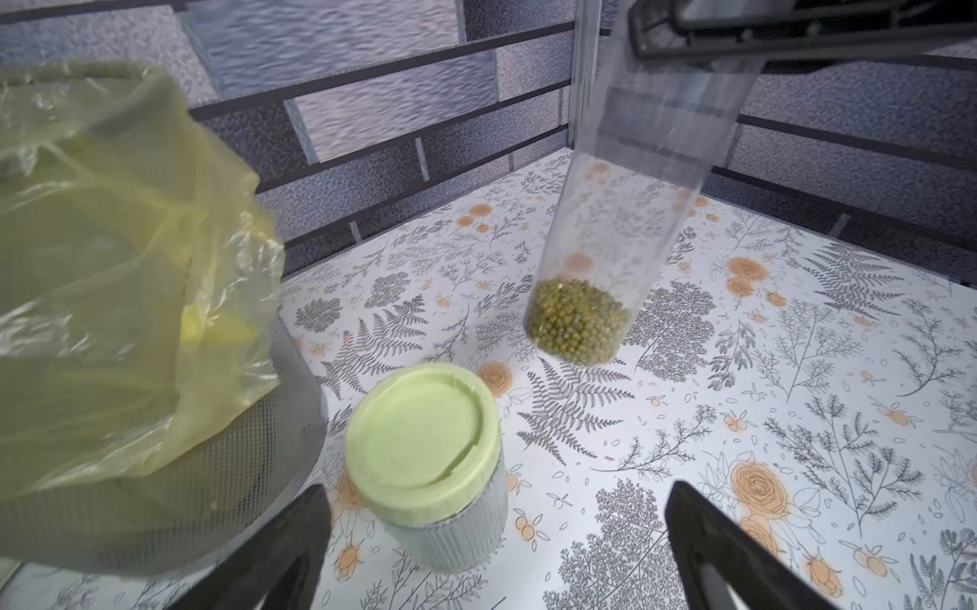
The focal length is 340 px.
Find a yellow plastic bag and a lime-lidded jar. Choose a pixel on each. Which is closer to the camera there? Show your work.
Yellow plastic bag: at (144, 255), depth ~ 13.3 cm
Lime-lidded jar: at (425, 468), depth ~ 16.6 cm
Depths: 13.3 < 16.6
Answer: yellow plastic bag
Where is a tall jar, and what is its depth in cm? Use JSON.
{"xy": [571, 318], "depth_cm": 18.2}
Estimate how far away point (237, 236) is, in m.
0.165
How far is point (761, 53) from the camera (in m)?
0.098
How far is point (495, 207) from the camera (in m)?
0.607
